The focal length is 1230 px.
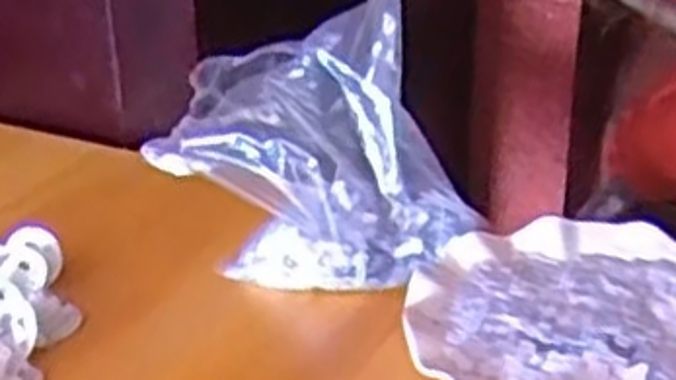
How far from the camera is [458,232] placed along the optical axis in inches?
27.04

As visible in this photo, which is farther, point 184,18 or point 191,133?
point 184,18

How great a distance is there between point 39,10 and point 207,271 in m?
0.260

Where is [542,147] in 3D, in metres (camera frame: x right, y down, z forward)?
(0.218, -0.045, 1.319)

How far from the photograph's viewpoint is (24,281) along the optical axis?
0.633 meters

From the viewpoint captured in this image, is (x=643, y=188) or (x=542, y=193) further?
(x=542, y=193)

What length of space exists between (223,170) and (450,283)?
0.442 feet

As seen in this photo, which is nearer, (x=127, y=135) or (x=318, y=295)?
(x=318, y=295)

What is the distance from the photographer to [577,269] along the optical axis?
64.2cm

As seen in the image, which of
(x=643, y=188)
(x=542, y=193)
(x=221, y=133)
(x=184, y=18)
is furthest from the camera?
(x=542, y=193)

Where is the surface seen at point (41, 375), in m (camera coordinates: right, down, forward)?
(-0.143, 0.089, 0.584)

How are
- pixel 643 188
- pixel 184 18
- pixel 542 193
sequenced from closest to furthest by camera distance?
pixel 184 18, pixel 643 188, pixel 542 193

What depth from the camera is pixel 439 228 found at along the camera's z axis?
68.1 cm

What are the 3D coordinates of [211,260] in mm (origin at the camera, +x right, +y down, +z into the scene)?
(-71, 39, 685)

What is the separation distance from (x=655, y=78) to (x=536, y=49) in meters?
0.125

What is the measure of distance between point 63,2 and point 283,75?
0.739 feet

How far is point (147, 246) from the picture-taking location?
2.291ft

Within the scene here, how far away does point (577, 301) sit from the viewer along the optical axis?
614 mm

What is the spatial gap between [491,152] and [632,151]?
0.181 metres

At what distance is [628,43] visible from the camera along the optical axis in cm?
130.2

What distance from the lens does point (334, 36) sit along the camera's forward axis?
0.667 meters

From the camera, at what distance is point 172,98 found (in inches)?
32.76

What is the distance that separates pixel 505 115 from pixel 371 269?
70.0cm
